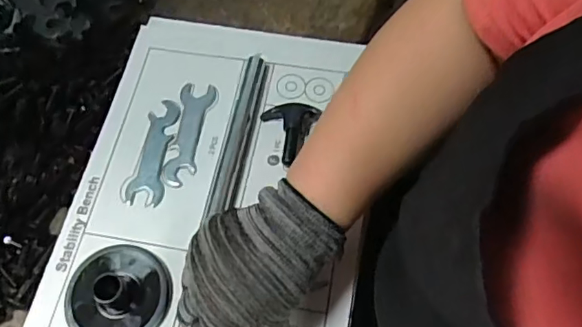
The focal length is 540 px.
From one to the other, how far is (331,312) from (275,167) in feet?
0.398

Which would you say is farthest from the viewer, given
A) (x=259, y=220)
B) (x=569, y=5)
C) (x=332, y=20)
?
(x=332, y=20)

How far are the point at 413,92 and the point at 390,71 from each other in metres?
0.022

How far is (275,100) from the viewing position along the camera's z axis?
0.456 m

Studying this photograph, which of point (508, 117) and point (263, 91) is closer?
point (508, 117)

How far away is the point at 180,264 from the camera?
15.49 inches

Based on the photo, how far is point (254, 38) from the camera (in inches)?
19.01

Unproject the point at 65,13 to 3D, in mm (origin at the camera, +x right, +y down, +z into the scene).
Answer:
(-215, -143, 510)

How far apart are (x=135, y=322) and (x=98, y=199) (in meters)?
0.105

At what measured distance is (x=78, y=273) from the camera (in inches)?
15.55

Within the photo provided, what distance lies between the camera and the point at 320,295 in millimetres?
381

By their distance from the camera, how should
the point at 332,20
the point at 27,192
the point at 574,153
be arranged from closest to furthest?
the point at 574,153 < the point at 27,192 < the point at 332,20

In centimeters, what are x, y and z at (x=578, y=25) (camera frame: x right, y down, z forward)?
(12.8, -6.1, 23.8)

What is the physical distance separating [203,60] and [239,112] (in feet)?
0.201

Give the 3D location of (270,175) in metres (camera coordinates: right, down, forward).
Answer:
(-0.017, 0.010, 0.429)

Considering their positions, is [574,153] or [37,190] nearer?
[574,153]

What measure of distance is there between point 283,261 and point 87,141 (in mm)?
230

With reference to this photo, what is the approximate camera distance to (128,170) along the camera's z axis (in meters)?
0.433

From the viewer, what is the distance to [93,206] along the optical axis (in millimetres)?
421

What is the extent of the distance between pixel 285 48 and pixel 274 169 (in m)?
0.118

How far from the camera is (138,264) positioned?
39.6 cm

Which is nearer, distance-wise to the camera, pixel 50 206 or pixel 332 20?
pixel 50 206

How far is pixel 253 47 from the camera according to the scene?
47.6cm
